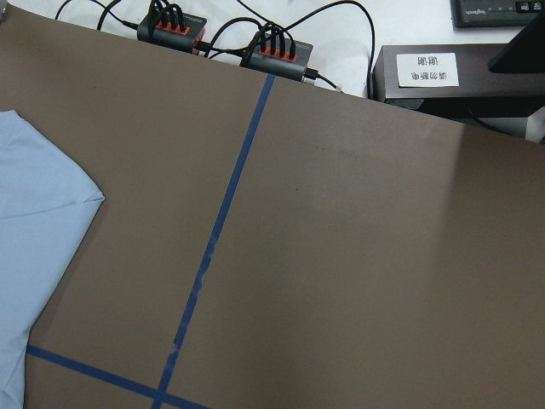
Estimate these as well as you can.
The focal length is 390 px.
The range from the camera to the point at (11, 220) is 47.9 cm.
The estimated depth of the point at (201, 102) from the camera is 50.0 cm.
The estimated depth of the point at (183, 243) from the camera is 46.3 cm.
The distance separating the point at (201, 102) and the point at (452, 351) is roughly 41.3 cm.
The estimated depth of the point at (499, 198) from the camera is 46.0 cm.
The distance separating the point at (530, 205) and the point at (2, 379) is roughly 62.6 cm.
